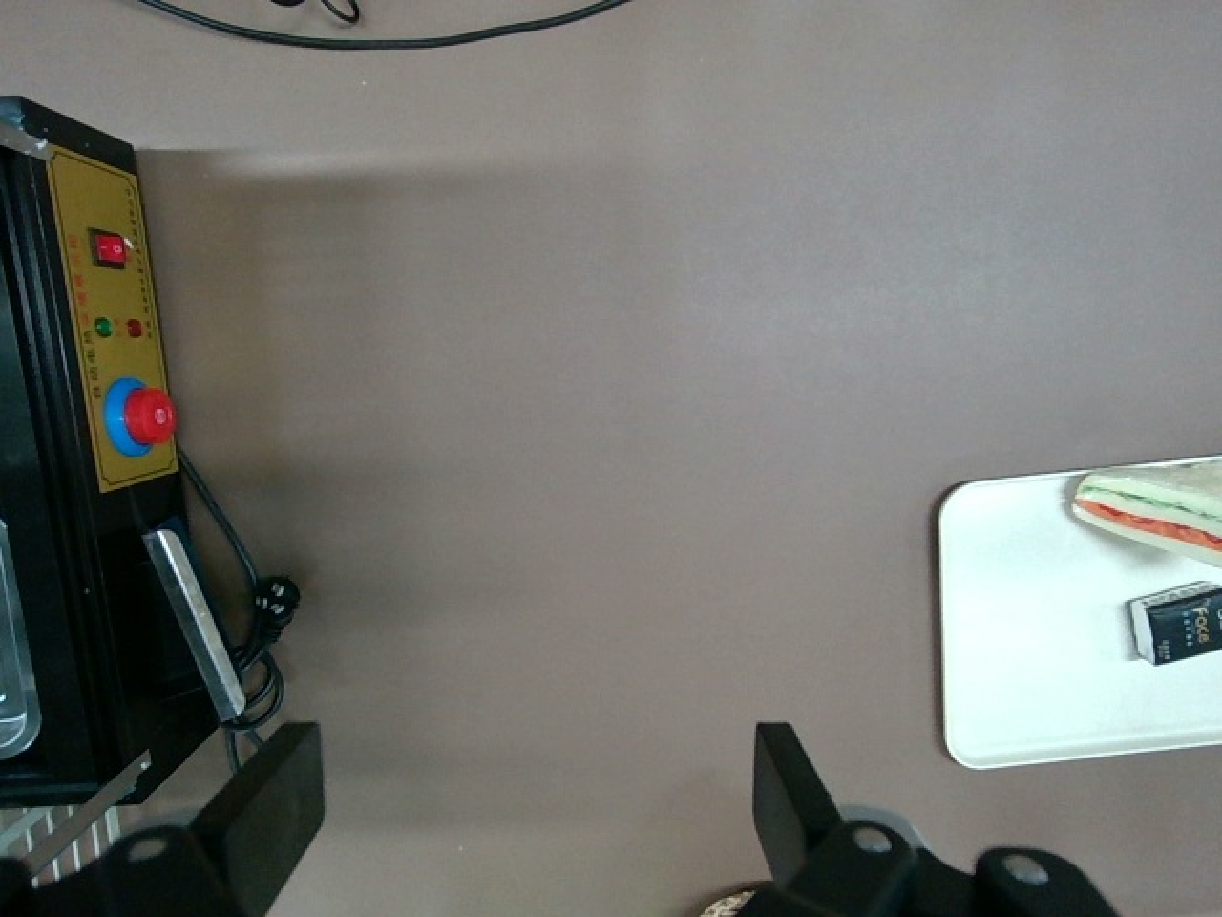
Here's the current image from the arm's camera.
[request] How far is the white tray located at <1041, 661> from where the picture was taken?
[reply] roughly 24.2 inches
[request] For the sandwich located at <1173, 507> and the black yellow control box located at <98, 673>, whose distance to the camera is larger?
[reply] the sandwich
